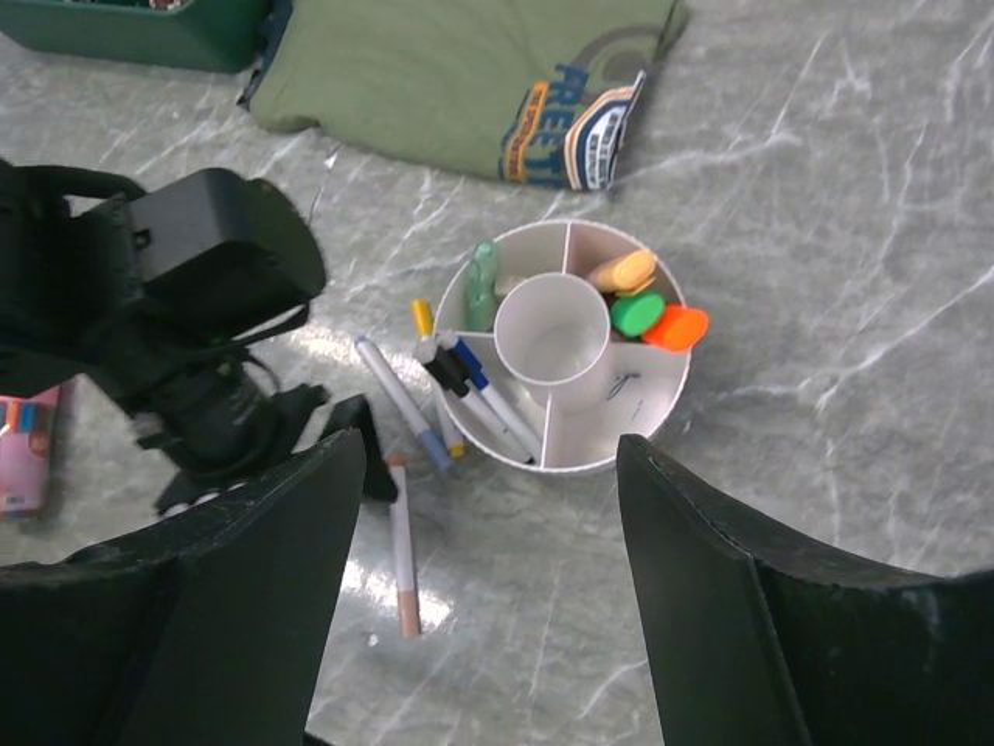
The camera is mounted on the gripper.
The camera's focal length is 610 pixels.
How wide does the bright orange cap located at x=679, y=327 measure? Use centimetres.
About 2.2 centimetres, judging by the image.
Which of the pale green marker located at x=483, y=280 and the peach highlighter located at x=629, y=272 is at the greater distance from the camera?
That's the pale green marker.
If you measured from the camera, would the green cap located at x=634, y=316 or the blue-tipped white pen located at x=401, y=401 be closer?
It looks like the green cap is nearer.
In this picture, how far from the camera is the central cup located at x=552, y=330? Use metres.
Close to 0.418 metres.
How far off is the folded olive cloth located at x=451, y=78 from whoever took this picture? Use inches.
It's roughly 19.6 inches from the lens.
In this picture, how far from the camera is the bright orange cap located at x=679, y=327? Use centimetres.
The bright orange cap located at x=679, y=327 sits about 31.1 centimetres away.
